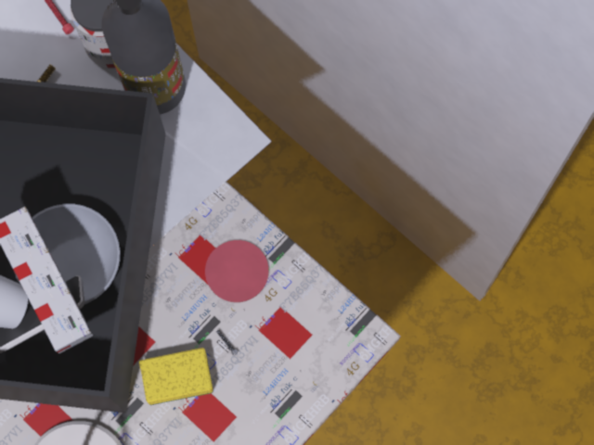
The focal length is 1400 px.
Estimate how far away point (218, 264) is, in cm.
194.1
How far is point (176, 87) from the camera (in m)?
1.95
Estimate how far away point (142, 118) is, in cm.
191.4
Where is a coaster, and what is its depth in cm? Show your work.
Location: (237, 271)
Edges: (205, 271), (268, 271)
Size in the image = 268 - 205 = 63 px
Actual size ≈ 8.8 cm
Distance from the camera = focal length * actual size / size in the image = 1400 * 8.8 / 63 = 195.6 cm
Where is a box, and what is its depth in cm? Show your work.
Location: (42, 281)
Edges: (7, 215), (75, 344)
Size in the image = sqrt((75 - 7)^2 + (344 - 215)^2) = 146 px
Actual size ≈ 18.9 cm
Distance from the camera = focal length * actual size / size in the image = 1400 * 18.9 / 146 = 181.2 cm
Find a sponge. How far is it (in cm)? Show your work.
Location: (175, 376)
Edges: (143, 383), (209, 370)
Size in the image = sqrt((209 - 143)^2 + (383 - 370)^2) = 67 px
Actual size ≈ 8.9 cm
Distance from the camera = focal length * actual size / size in the image = 1400 * 8.9 / 67 = 186.0 cm
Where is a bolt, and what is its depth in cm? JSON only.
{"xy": [60, 18], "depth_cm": 202.5}
